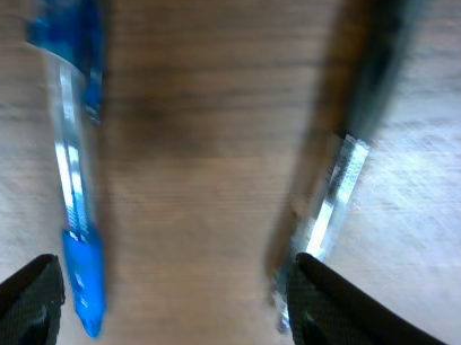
Going sideways from the left border of the picture to the black pen at (341, 155), would the path cross the blue pen at (70, 143)'s horizontal position?
yes
After turning this image a quarter turn clockwise, is the blue pen at (70, 143) above or below the black pen at (341, 155)?
above
